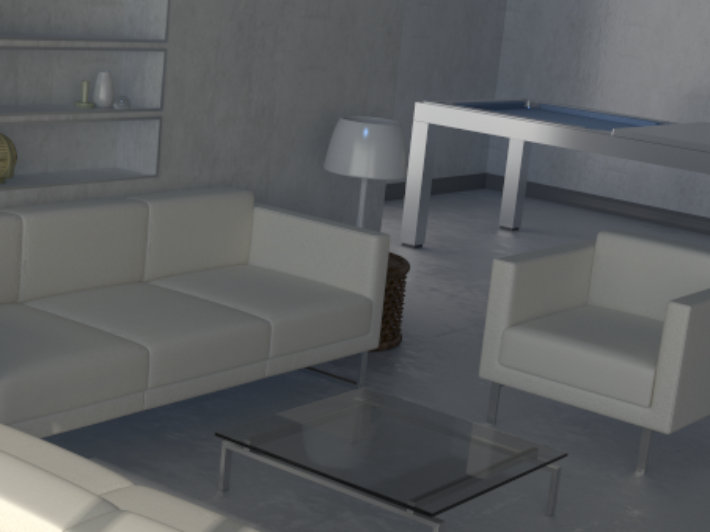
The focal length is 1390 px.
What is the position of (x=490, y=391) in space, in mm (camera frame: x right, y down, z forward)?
(485, 449, 4960)

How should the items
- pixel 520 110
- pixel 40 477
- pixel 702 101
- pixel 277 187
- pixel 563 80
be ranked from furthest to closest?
pixel 563 80
pixel 702 101
pixel 520 110
pixel 277 187
pixel 40 477

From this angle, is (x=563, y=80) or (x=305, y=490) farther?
(x=563, y=80)

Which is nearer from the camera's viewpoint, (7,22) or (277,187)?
(7,22)

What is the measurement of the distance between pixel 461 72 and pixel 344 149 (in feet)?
14.3

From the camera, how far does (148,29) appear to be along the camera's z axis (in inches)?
205

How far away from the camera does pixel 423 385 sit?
5.35 metres

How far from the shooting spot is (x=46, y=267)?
4.62m

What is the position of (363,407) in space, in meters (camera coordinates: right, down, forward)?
(0.03, 0.45, 4.41)

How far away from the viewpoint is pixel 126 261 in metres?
4.91

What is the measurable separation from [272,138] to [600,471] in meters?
2.05

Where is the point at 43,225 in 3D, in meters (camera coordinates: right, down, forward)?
(-1.02, -0.13, 4.57)

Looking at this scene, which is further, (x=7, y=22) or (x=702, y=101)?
(x=702, y=101)

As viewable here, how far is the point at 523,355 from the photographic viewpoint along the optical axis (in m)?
4.83

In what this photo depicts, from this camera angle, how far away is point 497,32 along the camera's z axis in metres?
10.1

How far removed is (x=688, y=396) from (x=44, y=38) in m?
2.46

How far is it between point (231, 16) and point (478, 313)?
1961 millimetres

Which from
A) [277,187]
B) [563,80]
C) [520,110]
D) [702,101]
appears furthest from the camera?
[563,80]

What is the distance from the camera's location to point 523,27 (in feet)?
32.9

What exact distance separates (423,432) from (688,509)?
88 cm

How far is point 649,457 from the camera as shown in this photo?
479 cm

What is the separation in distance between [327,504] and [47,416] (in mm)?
849

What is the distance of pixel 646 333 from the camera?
16.1 feet
